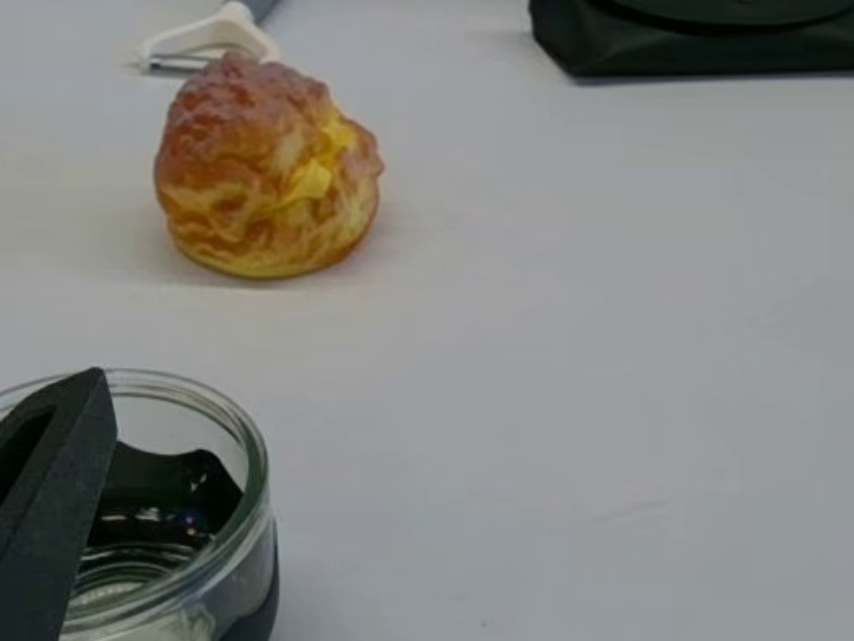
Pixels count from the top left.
1. For my lab report, what is the width of the round orange puff bun (cm)?
8 cm
2. What's the depth of the round orange puff bun in this frame (cm)?
36 cm
